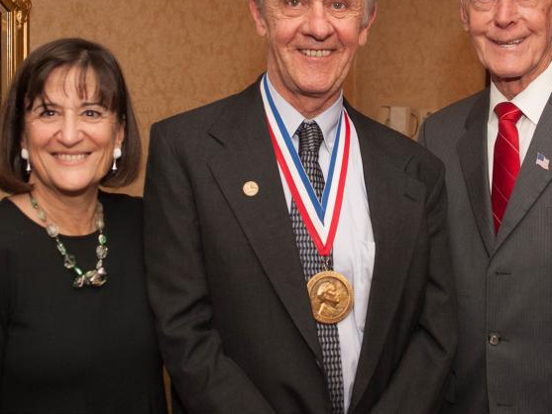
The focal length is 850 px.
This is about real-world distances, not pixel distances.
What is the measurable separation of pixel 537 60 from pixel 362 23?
1.53 ft

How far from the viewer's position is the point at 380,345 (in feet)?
5.68

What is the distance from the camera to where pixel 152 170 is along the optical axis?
1.77m

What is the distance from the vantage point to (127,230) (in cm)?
185

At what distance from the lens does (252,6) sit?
1.86 meters

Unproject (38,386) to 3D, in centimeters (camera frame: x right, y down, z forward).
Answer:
(-46, 35, 167)

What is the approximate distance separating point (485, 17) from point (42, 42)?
2224 millimetres

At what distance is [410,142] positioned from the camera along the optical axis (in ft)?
6.29

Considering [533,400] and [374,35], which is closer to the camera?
[533,400]

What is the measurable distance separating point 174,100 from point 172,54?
0.74 feet

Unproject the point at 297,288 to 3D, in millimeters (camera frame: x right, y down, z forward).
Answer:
(43, 159, 1665)

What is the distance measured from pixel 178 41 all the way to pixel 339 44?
262 centimetres

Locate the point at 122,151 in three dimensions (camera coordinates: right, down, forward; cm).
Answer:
(-34, -12, 188)

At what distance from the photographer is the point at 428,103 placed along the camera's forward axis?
194 inches

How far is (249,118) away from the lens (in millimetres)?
1800

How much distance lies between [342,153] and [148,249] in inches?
18.2

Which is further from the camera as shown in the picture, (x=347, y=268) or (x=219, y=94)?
(x=219, y=94)

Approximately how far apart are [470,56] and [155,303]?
343 centimetres

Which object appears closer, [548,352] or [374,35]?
[548,352]

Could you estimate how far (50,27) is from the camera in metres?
3.72

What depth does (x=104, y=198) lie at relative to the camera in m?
1.91
